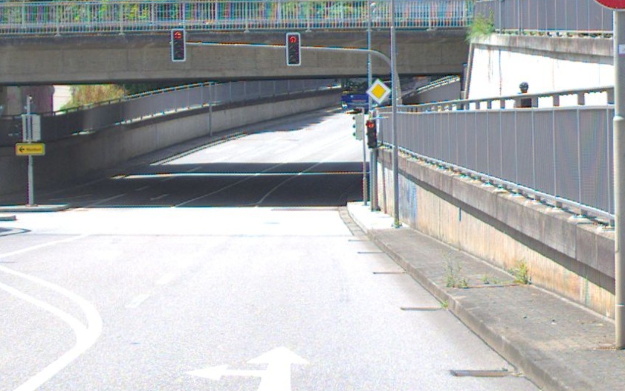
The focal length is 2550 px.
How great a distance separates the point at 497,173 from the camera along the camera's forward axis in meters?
42.1

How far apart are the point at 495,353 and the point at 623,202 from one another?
342cm

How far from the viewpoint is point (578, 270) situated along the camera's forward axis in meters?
27.2

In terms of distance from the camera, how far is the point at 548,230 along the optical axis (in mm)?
31245

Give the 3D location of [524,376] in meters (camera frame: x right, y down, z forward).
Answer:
(1.56, 1.33, 18.80)

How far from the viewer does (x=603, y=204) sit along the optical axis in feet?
83.3

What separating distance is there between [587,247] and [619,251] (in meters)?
2.91

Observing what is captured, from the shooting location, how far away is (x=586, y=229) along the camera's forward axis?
2566 centimetres

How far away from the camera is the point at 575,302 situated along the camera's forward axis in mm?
25368

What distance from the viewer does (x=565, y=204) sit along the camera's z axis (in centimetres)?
2895

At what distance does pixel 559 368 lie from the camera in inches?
722

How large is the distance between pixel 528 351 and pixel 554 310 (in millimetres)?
4083

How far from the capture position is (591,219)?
2512 cm

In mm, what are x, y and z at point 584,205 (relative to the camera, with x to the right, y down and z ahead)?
(2963, 106, 27638)

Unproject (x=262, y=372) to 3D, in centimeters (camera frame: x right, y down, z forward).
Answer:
(-37, 130, 1879)
